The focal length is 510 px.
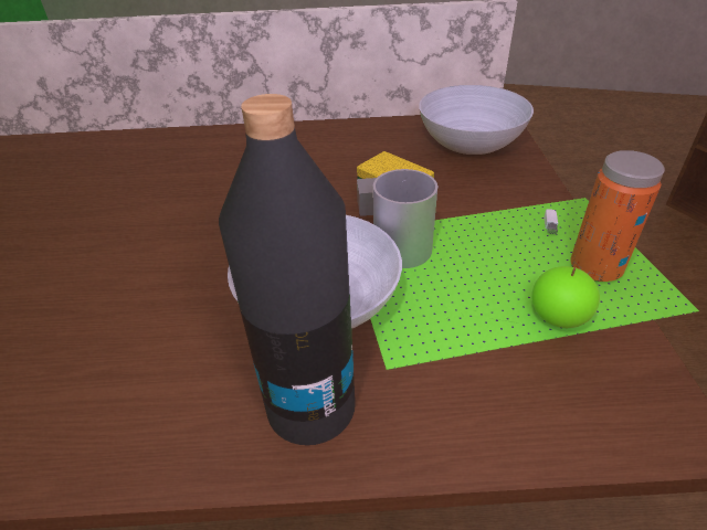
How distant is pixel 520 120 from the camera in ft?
2.88

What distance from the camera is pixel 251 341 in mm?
404

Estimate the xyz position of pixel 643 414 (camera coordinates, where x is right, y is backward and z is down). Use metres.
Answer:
(0.277, -0.488, 0.143)

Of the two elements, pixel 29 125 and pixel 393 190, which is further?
pixel 29 125

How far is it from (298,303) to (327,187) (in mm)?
82

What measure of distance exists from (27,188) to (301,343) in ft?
2.29

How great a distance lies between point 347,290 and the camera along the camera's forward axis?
391mm

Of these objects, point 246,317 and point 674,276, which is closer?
point 246,317

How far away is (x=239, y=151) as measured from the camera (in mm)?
908

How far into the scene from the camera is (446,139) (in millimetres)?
829

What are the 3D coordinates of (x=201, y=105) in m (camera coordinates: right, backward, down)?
(-0.324, -1.090, -0.341)

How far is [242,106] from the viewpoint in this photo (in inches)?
11.90

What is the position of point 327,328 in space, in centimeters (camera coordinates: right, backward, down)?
(-1.9, -38.3, 4.8)

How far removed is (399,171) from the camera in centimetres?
64.9

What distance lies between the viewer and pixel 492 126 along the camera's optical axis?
0.93 metres

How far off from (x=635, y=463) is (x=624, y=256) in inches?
9.60

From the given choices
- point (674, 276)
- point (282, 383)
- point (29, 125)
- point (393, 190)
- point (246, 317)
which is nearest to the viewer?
point (246, 317)

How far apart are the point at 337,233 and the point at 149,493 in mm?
295

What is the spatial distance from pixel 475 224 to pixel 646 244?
1.50 meters

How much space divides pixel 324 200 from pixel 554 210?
1.624 ft

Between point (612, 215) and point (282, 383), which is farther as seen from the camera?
point (612, 215)

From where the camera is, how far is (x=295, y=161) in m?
0.32

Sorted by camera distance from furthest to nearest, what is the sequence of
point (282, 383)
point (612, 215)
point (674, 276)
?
1. point (674, 276)
2. point (612, 215)
3. point (282, 383)
